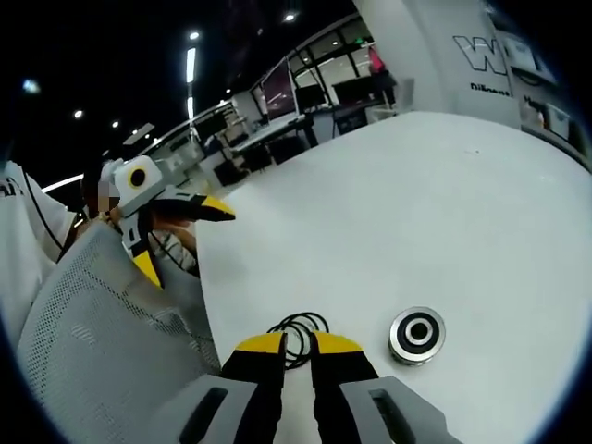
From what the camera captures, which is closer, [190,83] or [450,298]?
[450,298]

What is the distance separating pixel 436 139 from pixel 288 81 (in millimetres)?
507

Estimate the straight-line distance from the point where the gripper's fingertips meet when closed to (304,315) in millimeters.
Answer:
44

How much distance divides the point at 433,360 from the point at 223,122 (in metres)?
3.864

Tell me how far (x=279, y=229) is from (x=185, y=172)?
5.467 m

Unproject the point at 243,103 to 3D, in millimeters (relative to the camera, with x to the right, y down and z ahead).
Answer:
(-1511, -3621, 4364)

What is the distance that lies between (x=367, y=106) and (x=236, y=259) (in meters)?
2.265

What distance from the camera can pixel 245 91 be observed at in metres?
4.152

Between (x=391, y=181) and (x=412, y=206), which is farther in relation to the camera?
(x=391, y=181)

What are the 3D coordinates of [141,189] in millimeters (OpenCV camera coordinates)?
(-206, -60, 192)

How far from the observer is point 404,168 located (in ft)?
1.027

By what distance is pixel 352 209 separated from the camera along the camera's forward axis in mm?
269

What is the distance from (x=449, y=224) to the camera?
0.182 m

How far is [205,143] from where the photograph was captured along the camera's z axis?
3.144 metres

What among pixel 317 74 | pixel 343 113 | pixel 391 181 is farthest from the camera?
pixel 317 74

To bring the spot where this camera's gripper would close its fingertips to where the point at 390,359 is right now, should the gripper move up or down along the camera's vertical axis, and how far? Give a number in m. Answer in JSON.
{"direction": "down", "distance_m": 0.030}

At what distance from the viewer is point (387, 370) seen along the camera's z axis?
0.106 m

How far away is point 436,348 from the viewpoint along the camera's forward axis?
0.089 m

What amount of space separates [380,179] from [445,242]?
6.86 inches

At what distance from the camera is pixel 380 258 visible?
188mm

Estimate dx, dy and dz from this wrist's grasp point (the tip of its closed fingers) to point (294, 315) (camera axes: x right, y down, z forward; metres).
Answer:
(-0.008, 0.014, 0.046)

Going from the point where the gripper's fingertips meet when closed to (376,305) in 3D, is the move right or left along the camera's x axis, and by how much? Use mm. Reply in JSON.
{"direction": "right", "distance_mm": 63}

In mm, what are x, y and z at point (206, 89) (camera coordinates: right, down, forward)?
(-2137, -3381, 3248)

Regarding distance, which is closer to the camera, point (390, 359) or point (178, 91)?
point (390, 359)

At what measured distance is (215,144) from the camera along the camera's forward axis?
3.230 m

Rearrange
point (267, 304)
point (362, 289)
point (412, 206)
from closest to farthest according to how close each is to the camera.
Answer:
point (362, 289) < point (267, 304) < point (412, 206)

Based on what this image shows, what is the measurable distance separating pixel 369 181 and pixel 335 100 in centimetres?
415.2
